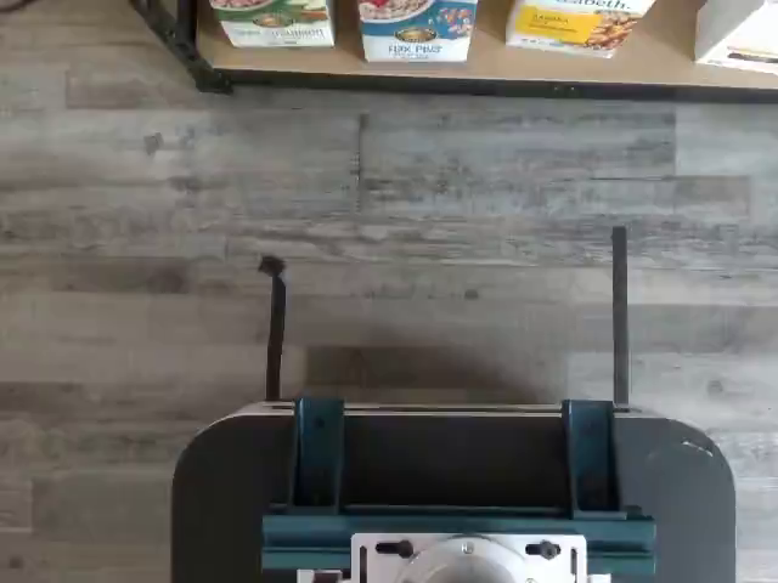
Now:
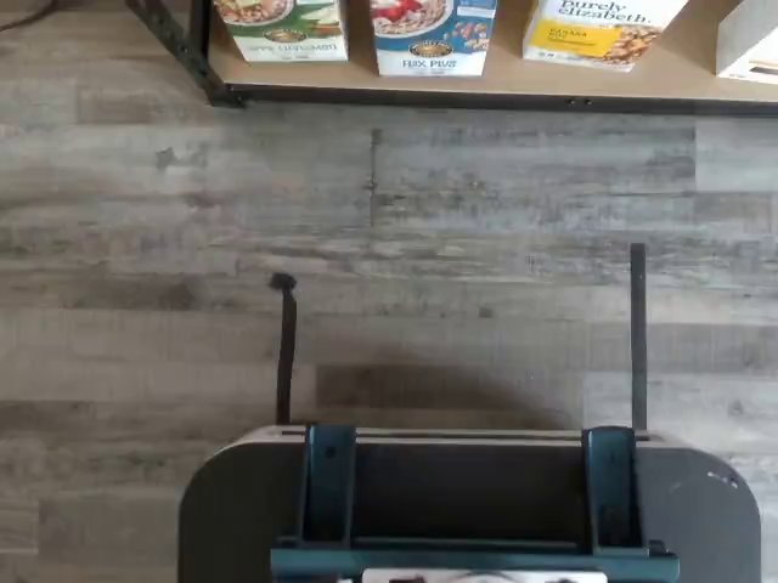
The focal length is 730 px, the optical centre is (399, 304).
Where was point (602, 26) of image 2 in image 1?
[583, 12]
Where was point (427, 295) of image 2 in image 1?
[414, 278]
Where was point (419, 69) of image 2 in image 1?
[405, 55]
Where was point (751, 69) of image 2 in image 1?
[729, 55]
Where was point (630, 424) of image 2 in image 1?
[611, 399]
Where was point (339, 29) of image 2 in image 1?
[325, 15]
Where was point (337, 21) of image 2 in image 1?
[323, 6]
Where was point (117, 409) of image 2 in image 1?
[108, 391]
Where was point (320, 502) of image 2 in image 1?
[310, 471]
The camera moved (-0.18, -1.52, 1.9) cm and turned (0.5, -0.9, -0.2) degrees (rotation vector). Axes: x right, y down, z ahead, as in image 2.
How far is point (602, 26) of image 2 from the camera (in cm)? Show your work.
Same point in image 1: (583, 12)
Lens distortion: small
Corrected for the turn = (583, 12) rotated by (-0.5, 0.9, 0.2) degrees = (596, 19)
Disparity in y = 19 - 26 = -7 px, too small to triangulate
Depth by eye: about 77.5 cm
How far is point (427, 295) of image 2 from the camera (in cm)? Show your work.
Same point in image 1: (414, 278)
Lens distortion: small
Corrected for the turn = (414, 278) rotated by (-0.5, 0.9, 0.2) degrees = (426, 284)
Disparity in y = 284 - 295 = -11 px
Pixels from centre = 284 - 304 = -20 px
Depth = (focal length * move down - pixels from centre * move ahead) / disparity = (730 * (-1.52) - (-20) * 1.9) / (-11) = (-1109.6 - (-38)) / (-11) = -1071.6 / (-11) = 97.4 cm
